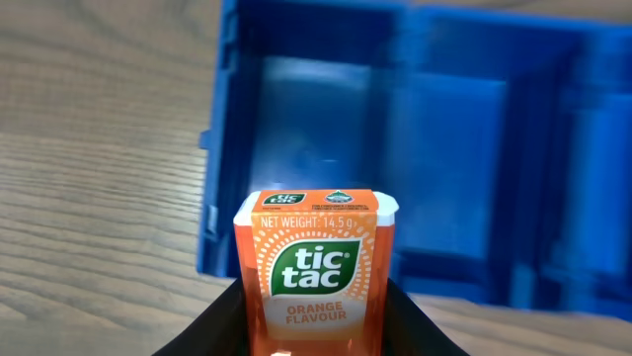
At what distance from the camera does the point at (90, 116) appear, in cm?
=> Its depth is about 24.4 cm.
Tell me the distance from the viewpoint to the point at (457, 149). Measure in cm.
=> I'd estimate 24.5 cm.
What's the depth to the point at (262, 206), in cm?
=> 7.2 cm.
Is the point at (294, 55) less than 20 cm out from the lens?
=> no
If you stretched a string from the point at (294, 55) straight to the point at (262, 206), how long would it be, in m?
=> About 0.195 m.
